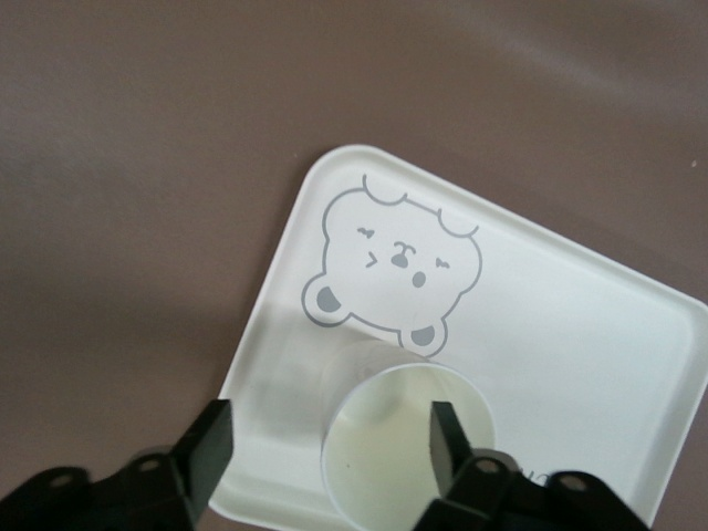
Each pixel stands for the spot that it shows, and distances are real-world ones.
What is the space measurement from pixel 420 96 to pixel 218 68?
0.114 metres

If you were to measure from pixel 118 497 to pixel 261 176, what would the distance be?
0.170 meters

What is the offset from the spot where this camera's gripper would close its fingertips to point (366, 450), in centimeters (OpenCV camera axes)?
(1.5, 3.3, 6.0)

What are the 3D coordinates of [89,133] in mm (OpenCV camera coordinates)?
(-137, -70, 217)

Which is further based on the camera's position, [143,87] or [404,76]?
[404,76]

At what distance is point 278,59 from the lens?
23.3cm

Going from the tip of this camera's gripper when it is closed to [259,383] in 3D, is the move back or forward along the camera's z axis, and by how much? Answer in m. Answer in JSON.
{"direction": "forward", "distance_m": 0.075}

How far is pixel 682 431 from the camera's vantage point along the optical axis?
0.974 feet

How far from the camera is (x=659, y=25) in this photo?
278 millimetres

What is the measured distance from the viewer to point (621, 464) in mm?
295

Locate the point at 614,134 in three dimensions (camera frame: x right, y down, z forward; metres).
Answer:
(0.168, -0.089, 0.277)

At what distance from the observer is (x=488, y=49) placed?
0.840 feet

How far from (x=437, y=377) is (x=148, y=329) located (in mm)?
157

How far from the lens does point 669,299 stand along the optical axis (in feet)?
0.949

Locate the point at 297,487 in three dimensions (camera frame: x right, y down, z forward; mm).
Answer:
(-35, 126, 247)

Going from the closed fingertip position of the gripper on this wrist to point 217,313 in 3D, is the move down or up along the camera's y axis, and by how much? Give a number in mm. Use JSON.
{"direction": "up", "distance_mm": 38}

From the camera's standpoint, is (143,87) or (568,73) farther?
(568,73)

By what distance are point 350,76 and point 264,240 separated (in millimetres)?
104

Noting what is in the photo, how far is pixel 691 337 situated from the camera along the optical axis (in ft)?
0.978

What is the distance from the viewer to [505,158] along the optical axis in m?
0.263

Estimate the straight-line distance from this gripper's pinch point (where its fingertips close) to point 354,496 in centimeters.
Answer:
4.0

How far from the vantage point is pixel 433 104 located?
0.826 ft

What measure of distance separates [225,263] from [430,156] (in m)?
0.134

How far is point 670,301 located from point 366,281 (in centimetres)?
21.4

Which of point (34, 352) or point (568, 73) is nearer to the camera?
point (34, 352)
